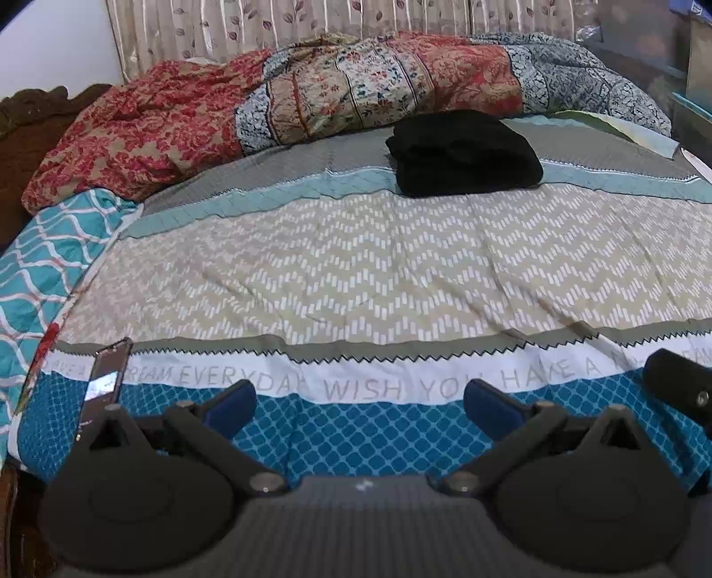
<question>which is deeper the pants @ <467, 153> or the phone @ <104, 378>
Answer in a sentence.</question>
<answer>In terms of distance to the camera, between the pants @ <467, 153> and the phone @ <104, 378> the larger belongs to the pants.</answer>
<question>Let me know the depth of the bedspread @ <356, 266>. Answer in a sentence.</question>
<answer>The z-distance from the camera to the bedspread @ <356, 266> is 36.5 cm.</answer>
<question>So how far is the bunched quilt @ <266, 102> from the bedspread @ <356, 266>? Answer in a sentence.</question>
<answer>distance from the bunched quilt @ <266, 102> to the bedspread @ <356, 266> is roughly 53.2 cm</answer>
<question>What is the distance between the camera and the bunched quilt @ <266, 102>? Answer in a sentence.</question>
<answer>From the viewpoint of this photo, the bunched quilt @ <266, 102> is 62.3 cm away.</answer>
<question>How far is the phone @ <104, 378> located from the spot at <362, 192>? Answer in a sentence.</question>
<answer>The distance from the phone @ <104, 378> to the spot at <362, 192> is 44.2 cm.</answer>
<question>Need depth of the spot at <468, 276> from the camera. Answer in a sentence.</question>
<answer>Looking through the camera, the spot at <468, 276> is about 33.4 cm away.</answer>
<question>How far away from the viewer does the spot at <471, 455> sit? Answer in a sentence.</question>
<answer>The camera is separated from the spot at <471, 455> by 20.7 cm.</answer>
